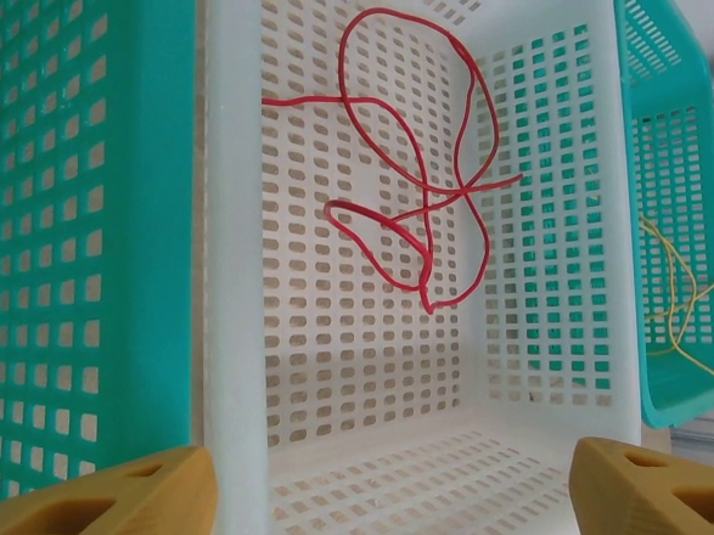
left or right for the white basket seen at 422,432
Right.

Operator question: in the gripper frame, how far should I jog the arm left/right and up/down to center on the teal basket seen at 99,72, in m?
Left 0.074 metres, up 0.069 metres.

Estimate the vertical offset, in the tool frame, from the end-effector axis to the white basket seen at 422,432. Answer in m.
Down 0.142 metres.

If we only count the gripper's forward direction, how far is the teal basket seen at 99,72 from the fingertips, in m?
0.061 metres.

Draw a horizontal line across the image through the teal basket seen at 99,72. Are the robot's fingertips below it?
Yes.

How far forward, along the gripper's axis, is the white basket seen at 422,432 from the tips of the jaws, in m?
0.162 metres.

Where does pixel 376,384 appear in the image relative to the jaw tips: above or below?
Above.

